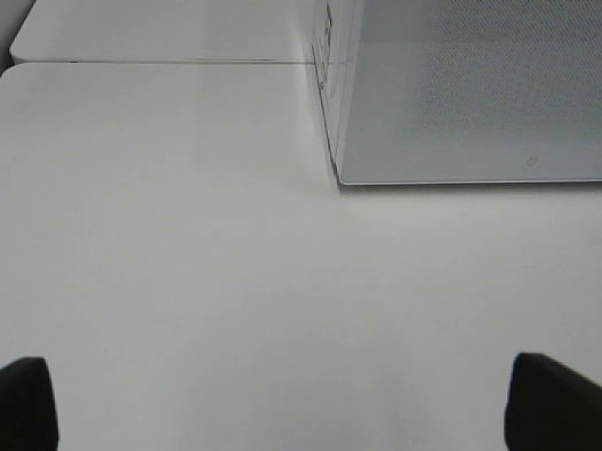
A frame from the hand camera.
Operator question: is the microwave located at <467, 103> to the gripper's left in this view? -> No
Looking at the wrist feed, should the fingers be moved up or down to point at the microwave located at <467, 103>? -> That's a move up.
Project the fingertip-to-microwave located at <467, 103> vector onto the approach axis: how long is it? -> Something like 14.2 in.
